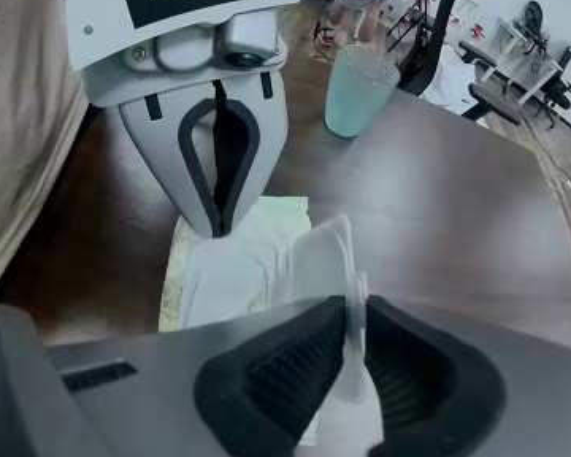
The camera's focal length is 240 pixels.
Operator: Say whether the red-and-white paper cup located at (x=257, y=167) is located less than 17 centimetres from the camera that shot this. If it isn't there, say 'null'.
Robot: null
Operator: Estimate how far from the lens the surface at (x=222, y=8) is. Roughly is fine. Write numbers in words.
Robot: eight centimetres
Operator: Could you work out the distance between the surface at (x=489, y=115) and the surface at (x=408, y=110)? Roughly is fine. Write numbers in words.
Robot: two hundred forty-five centimetres
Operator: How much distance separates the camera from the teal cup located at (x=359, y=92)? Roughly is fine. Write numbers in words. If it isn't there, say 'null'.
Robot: twenty-two centimetres
